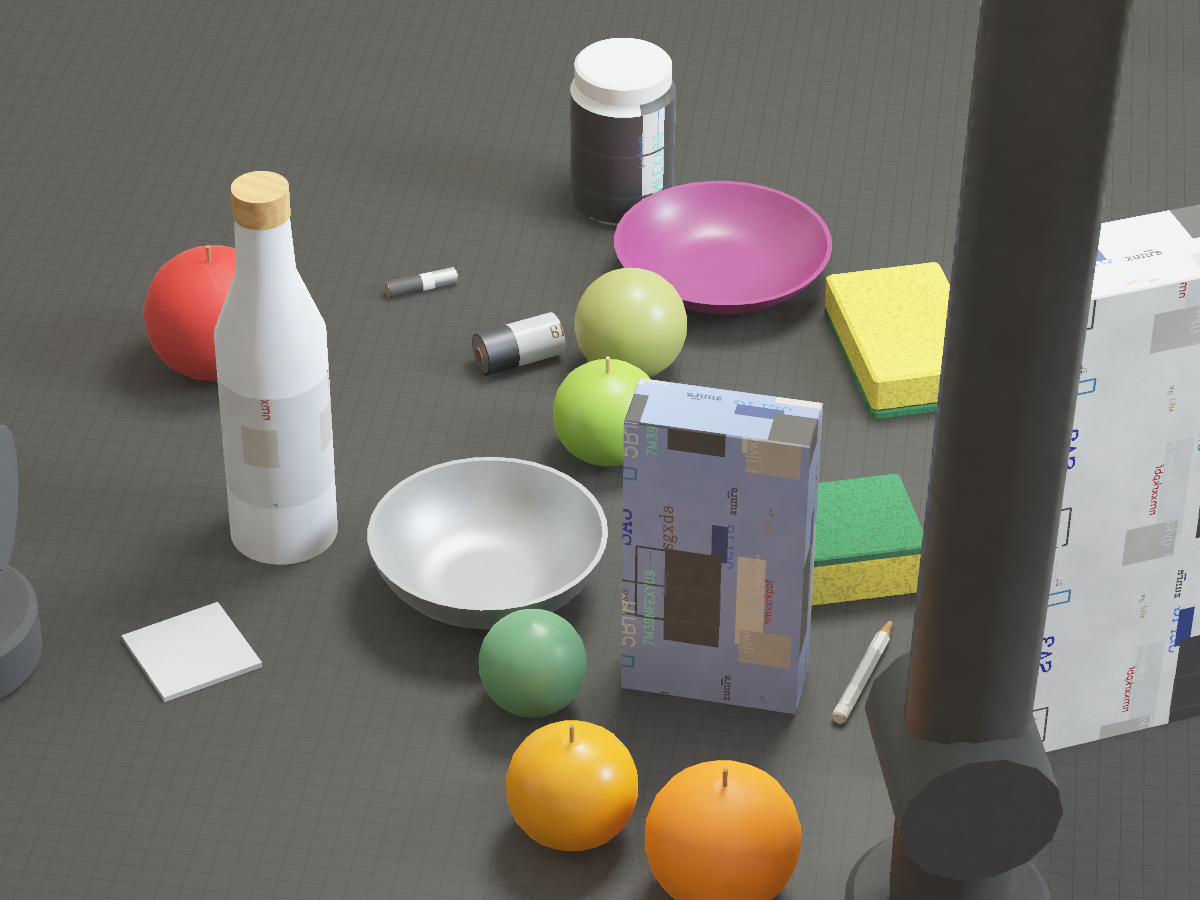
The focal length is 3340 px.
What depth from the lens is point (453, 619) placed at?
1777 mm

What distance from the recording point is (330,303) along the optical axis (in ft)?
6.724

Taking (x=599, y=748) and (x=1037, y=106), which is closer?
(x=1037, y=106)

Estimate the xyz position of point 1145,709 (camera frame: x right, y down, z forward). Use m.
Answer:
(0.284, 0.135, 1.742)

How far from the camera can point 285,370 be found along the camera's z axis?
177.4 cm

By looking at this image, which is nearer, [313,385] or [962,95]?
[313,385]

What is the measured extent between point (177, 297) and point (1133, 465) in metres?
0.601

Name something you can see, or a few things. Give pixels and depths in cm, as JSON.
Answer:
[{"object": "battery", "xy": [421, 282], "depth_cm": 205.3}, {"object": "ball", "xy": [631, 320], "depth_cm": 194.4}]

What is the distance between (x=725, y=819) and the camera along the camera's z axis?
1603mm

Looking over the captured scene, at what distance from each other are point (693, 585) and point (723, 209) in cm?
44.4

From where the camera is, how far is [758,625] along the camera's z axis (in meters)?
1.727

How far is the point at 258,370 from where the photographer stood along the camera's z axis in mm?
1772

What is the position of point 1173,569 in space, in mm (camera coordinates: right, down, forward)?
(289, 60, 1685)

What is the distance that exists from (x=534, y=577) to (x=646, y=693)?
109mm

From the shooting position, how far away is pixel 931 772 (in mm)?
1504

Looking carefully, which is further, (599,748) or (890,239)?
(890,239)

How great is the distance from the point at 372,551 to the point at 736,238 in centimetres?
40.7

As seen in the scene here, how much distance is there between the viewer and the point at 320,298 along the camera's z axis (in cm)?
205.4
